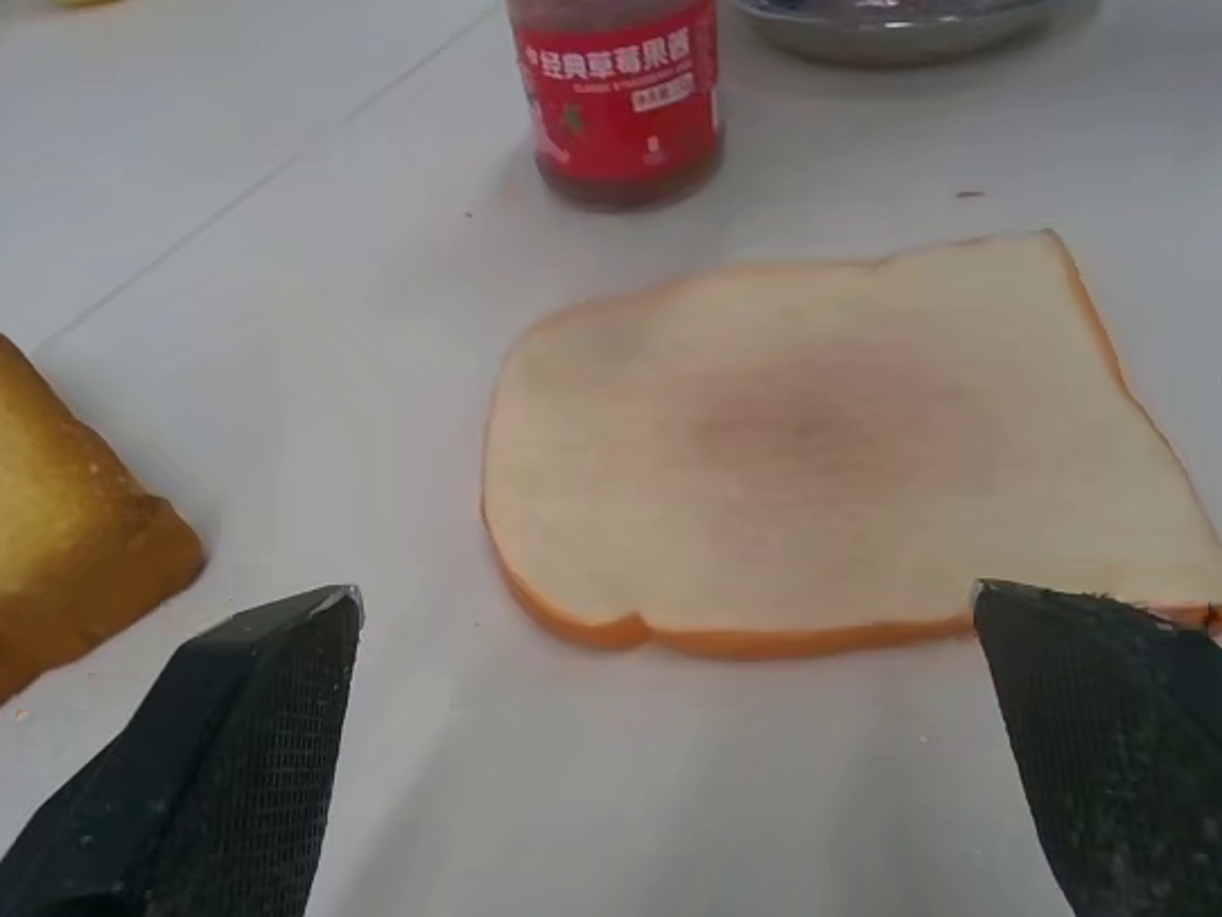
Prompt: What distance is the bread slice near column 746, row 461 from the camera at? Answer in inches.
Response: 6.9 in.

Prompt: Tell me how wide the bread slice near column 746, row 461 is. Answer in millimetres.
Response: 129 mm.

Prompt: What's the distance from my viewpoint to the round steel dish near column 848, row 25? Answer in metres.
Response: 0.270 m.

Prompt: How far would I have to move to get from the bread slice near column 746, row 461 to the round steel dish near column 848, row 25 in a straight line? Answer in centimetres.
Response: 17.6 cm.

